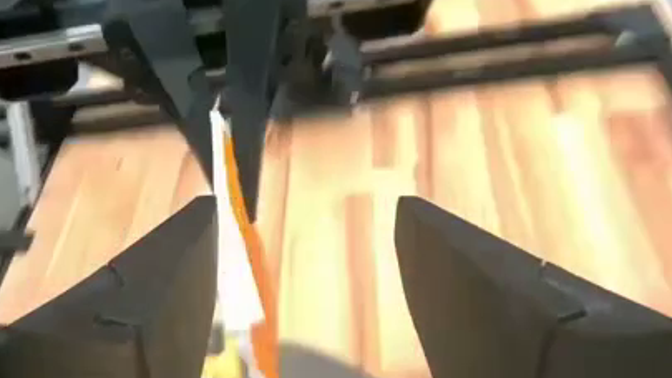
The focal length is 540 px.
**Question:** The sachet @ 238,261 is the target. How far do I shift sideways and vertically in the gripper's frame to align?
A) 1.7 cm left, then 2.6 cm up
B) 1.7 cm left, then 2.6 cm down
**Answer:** B

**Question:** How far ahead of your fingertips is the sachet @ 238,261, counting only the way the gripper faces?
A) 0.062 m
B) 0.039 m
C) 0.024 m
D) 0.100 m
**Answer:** C

